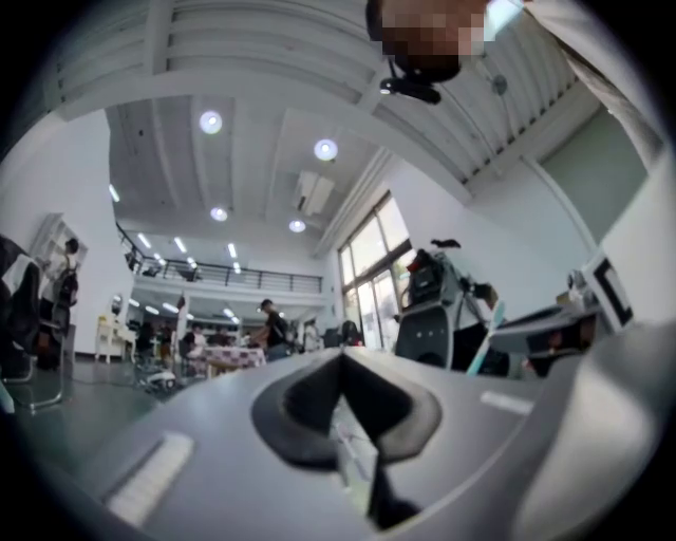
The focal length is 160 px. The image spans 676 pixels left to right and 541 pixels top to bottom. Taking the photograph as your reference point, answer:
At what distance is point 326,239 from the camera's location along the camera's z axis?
19.981 feet

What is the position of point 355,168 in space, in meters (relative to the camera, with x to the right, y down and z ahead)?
(0.513, -3.358, 4.597)

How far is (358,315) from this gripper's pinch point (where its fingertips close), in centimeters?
475.5

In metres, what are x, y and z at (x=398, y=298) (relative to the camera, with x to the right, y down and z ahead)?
(1.365, 0.619, 3.505)

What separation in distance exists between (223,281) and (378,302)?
559.0 centimetres

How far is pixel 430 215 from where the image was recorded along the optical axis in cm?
253.7

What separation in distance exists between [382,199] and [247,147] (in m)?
4.458

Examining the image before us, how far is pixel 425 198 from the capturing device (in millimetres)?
2654

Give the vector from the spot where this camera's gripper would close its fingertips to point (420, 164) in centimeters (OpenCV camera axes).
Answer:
(88.8, -124.2, 132.9)

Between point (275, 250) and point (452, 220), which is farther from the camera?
point (275, 250)

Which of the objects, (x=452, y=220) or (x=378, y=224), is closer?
(x=452, y=220)

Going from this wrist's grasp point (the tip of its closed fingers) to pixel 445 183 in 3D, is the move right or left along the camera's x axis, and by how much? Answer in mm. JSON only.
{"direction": "right", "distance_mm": 1342}

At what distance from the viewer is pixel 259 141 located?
363.0cm

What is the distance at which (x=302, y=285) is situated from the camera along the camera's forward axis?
6445 mm

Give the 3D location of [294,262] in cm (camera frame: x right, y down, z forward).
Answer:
(-190.9, -38.7, 649.7)

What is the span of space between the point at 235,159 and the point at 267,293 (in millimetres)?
4655

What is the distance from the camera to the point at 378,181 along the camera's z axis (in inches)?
154.18

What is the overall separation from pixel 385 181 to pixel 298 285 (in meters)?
4.890

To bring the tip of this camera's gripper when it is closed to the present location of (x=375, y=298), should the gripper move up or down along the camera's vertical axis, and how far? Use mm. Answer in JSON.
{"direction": "down", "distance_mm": 668}

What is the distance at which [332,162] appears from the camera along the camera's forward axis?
165.88 inches

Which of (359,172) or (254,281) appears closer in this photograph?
(359,172)

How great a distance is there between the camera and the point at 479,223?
1.778m

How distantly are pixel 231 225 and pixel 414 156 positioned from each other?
6725 mm

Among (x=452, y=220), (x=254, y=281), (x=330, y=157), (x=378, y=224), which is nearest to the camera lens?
(x=452, y=220)

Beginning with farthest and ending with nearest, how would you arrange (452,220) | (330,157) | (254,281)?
(254,281) > (330,157) > (452,220)

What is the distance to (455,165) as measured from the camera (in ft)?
5.487

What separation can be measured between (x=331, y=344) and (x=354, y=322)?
107.9cm
